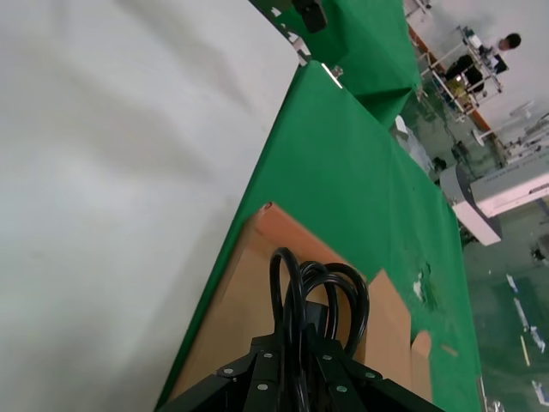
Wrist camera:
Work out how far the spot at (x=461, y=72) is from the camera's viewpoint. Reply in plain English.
The distance from the camera to the spot at (x=461, y=72) is 530.3 centimetres.
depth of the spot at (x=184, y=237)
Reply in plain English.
In this image, the depth of the spot at (x=184, y=237) is roughly 35.4 centimetres.
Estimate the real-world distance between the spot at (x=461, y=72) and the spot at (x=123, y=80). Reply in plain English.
Measured point to point, the spot at (x=461, y=72) and the spot at (x=123, y=80) are 616.4 centimetres apart.
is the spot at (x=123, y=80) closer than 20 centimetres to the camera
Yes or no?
No
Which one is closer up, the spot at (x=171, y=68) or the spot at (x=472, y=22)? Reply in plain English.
Between the spot at (x=472, y=22) and the spot at (x=171, y=68), the nearer to the camera turns out to be the spot at (x=171, y=68).
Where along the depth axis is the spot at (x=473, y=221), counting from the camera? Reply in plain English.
The depth of the spot at (x=473, y=221) is 287.7 centimetres.
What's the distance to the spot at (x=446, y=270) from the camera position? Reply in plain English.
The spot at (x=446, y=270) appears at a camera distance of 76.0 centimetres.
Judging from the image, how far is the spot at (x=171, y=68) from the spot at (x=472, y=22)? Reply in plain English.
The Euclidean distance from the spot at (x=171, y=68) to the spot at (x=472, y=22) measures 608.4 centimetres.
